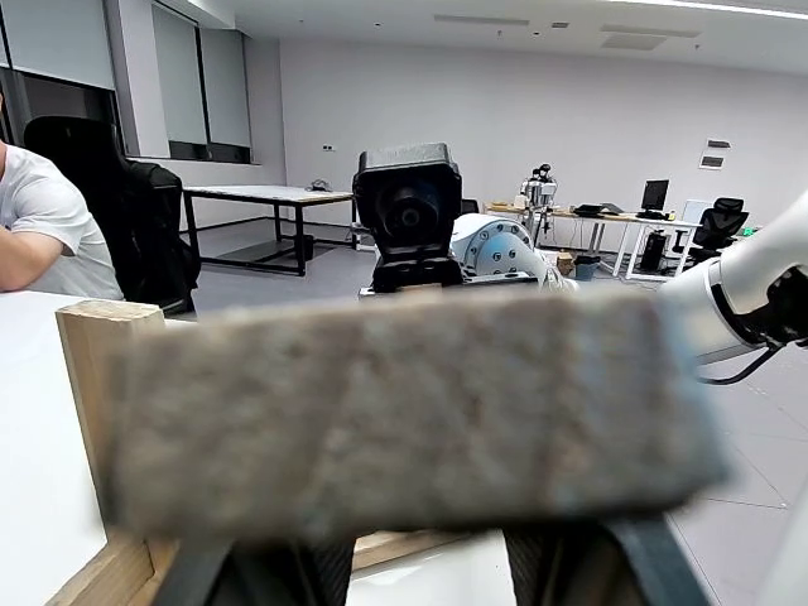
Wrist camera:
Question: wondering how long the held leg at pixel (417, 418) is
Answer: approximately 8.6 cm

Question: For a two-finger grasp, how wide is the held leg at pixel (417, 418)?
Answer: approximately 3.1 cm

